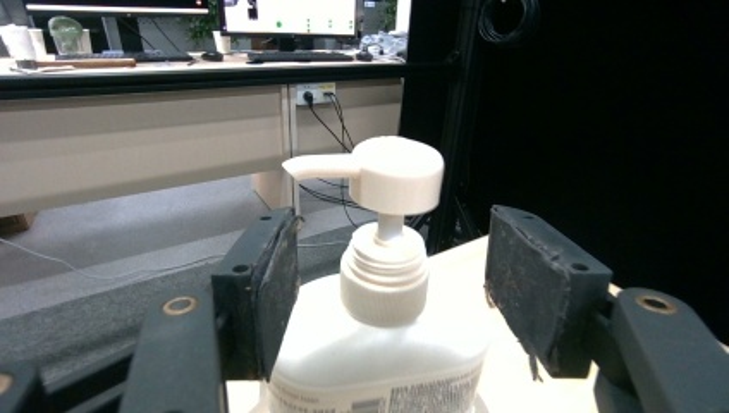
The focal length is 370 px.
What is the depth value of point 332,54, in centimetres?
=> 172.8 centimetres
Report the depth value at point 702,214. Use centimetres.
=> 85.6 centimetres
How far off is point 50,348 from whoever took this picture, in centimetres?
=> 116.9 centimetres
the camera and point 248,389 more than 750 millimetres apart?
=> no
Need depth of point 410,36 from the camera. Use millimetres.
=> 1140 millimetres
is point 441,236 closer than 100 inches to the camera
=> yes
